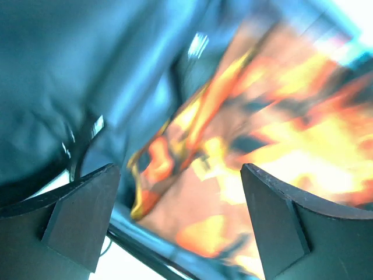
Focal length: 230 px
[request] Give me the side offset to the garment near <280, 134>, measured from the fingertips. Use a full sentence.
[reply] Taken left-right from the claw, the garment near <280, 134> is located 10.5 cm right.
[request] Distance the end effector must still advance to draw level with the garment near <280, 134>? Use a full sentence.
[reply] Along the gripper's pointing direction, the garment near <280, 134> lies ahead of the fingertips by 7.9 cm.
